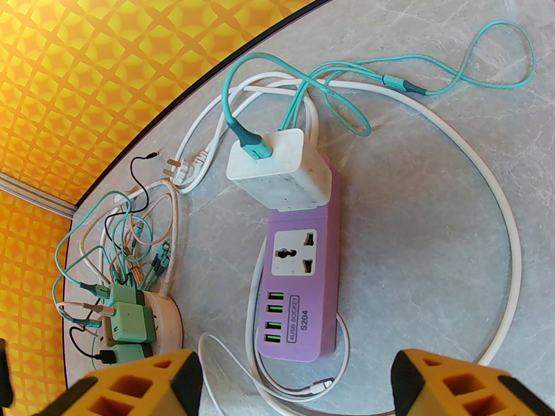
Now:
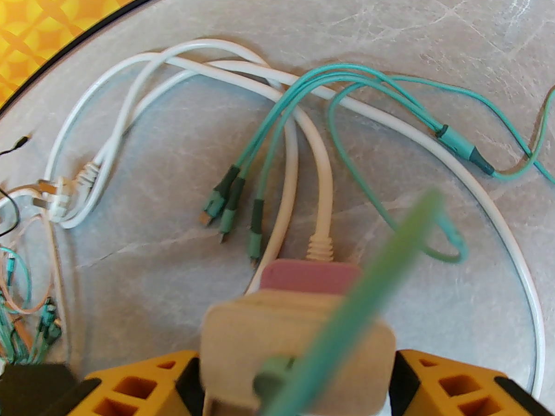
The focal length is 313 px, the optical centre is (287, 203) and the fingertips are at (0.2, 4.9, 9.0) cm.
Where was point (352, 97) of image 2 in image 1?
[340, 81]
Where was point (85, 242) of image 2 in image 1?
[197, 197]
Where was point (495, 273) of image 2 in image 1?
[439, 151]
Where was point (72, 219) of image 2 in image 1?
[189, 185]
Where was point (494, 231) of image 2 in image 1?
[434, 126]
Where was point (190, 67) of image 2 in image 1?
[257, 90]
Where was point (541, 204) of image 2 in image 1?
[474, 102]
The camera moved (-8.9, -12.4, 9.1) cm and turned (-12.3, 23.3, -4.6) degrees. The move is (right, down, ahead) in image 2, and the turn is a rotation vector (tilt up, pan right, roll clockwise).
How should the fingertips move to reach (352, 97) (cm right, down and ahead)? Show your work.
Same point in image 1: (340, 81)
Lens distortion: small
Corrected for the turn = (340, 81) rotated by (12.3, -23.3, 4.6) degrees = (223, -7)
Shift in x = 223 - 352 = -129 px
Pixels from centre = 223 - 287 = -64 px
Depth = (focal length · move right - pixels from centre · move ahead) / shift = (313 · (-8.9) - (-64) · 9.1) / (-129) = (-2785.7 - (-582.4)) / (-129) = -2203.3 / (-129) = 17.1 cm
Right of the camera ≈ 3.8 cm
Down from the camera ≈ -6.2 cm
From the fingertips = (right, down, depth) - fingertips = (3.8, -6.2, 17.1) - (0.2, 4.9, 9.0) = (3.6, -11.1, 8.1) cm
Between the fingers? no
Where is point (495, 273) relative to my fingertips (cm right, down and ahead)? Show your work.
Same point in image 1: (439, 151)
Lens distortion: too large to triangulate
Depth by eye ≈ 14.4 cm
Right of the camera ≈ 11.9 cm
Down from the camera ≈ 4.0 cm
From the fingertips = (right, down, depth) - fingertips = (11.9, 4.0, 14.4) - (0.2, 4.9, 9.0) = (11.7, -0.9, 5.4) cm
Between the fingers? no
